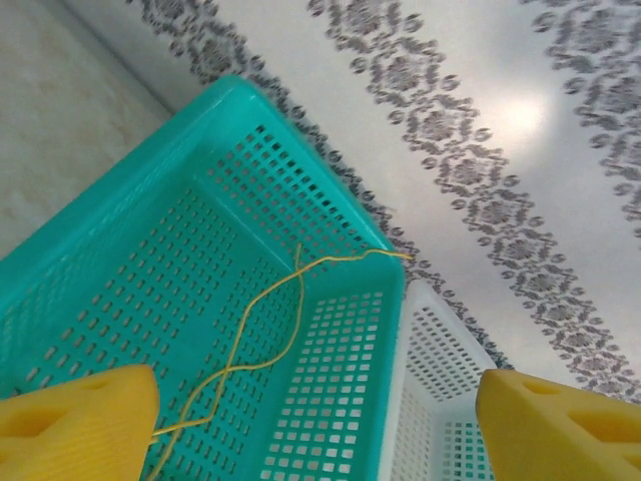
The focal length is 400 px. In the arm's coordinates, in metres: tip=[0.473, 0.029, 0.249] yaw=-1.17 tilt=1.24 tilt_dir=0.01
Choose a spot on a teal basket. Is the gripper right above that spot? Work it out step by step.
Teal basket: pixel (145, 273)
Where the gripper would land: (11, 457)
Gap right in the picture ≈ 0.039 m
Gap up in the picture ≈ 0.133 m
Picture right, in the arm's axes = (cos(yaw), sin(yaw)) = (cos(-1.17), sin(-1.17)) = (0.390, -0.921)
Picture up, in the arm's axes = (-sin(yaw), cos(yaw)) = (0.921, 0.390)
Move = gap right × picture right + gap up × picture up = 0.039 × (0.390, -0.921) + 0.133 × (0.921, 0.390) = (0.138, 0.016) m
New position = tip + move = (0.473, 0.029) + (0.138, 0.016) = (0.611, 0.045) m
Distance to move = √(0.138² + 0.016²) = 0.139 m
Lined up (within 0.02 m)? 0.139 ≥ 0.02, so no
